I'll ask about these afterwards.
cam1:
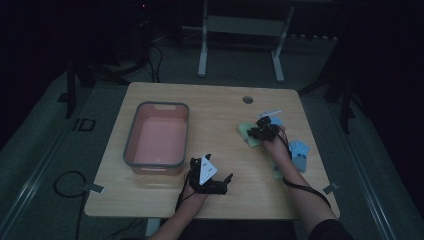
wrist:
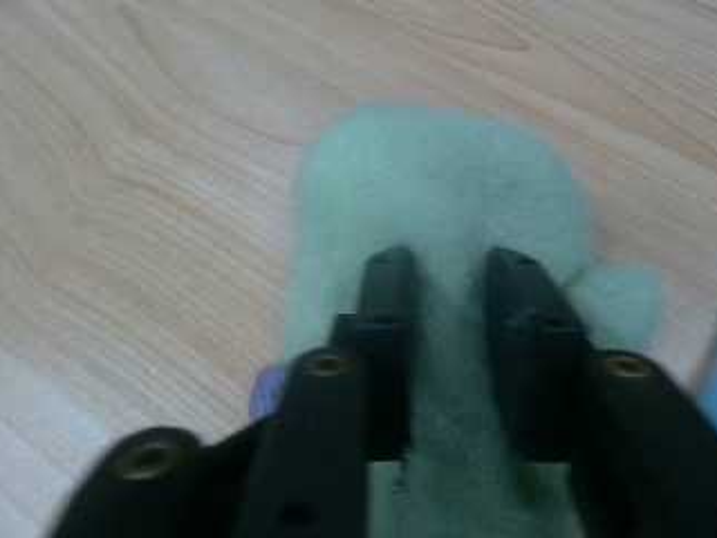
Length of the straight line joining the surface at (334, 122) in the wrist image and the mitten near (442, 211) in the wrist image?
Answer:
0.065 metres.
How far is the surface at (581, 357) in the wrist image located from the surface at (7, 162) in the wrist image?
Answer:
0.162 metres.
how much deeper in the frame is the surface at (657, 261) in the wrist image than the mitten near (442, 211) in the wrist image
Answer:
0.024 metres.
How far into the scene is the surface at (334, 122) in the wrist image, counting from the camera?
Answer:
0.143 metres.
